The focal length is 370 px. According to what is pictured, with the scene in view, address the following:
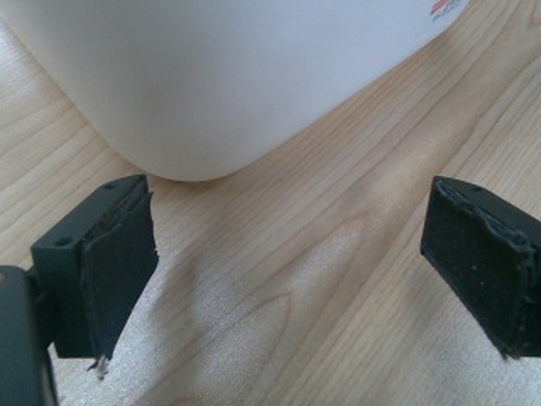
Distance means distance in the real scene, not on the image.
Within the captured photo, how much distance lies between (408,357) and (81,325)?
9.0 centimetres

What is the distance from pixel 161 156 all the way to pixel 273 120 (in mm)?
36

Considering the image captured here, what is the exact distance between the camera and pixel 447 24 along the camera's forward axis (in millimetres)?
149

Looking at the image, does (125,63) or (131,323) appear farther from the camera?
(131,323)

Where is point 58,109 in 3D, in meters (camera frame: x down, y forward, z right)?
(-0.038, 0.146, -0.085)

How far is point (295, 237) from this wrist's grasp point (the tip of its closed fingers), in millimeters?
17

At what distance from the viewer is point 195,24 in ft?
0.242

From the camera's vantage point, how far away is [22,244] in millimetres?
120

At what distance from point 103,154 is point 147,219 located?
2.23 inches

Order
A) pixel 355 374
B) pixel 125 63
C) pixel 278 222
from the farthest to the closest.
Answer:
pixel 278 222 > pixel 355 374 > pixel 125 63

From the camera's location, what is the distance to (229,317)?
0.370 feet

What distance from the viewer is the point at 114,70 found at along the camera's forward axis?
8.4 cm

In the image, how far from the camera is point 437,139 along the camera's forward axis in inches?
5.75

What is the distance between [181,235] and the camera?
12.4cm

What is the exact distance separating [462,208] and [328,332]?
0.177ft

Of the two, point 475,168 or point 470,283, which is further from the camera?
point 475,168

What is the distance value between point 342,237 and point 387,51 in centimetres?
6.8

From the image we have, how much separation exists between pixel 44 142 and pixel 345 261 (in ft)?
0.394

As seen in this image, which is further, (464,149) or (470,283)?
(464,149)

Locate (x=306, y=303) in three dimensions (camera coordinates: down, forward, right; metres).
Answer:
(0.032, 0.116, 0.011)

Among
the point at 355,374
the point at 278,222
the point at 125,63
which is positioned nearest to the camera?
the point at 125,63

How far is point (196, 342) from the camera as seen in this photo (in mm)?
109

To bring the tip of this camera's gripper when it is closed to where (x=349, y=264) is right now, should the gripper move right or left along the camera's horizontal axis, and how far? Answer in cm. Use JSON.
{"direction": "right", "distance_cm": 1.8}

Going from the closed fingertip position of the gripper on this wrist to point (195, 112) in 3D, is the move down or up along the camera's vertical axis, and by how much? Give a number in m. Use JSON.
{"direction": "up", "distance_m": 0.025}

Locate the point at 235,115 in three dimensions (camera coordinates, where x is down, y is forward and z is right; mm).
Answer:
(-24, 101, -10)

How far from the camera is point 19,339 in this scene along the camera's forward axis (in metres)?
0.053

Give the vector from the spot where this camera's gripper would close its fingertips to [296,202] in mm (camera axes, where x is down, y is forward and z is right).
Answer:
(-2, 20, 1)
